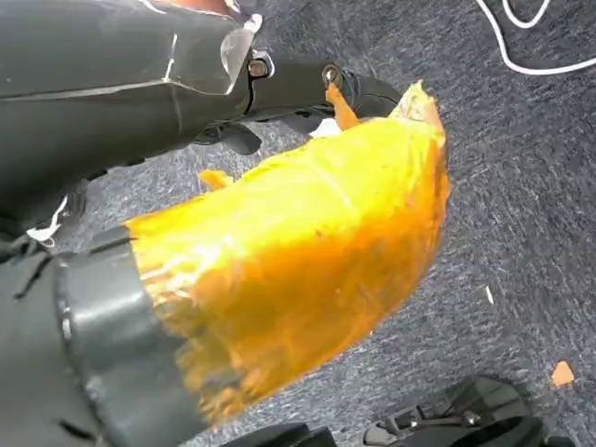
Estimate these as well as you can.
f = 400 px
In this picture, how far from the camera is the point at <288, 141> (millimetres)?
757 millimetres
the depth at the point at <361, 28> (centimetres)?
74.5 centimetres
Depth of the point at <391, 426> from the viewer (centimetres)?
56.4 centimetres
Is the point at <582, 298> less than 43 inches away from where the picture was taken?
Yes
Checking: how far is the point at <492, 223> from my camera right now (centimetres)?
56.3 centimetres
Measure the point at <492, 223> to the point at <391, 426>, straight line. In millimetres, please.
326 millimetres
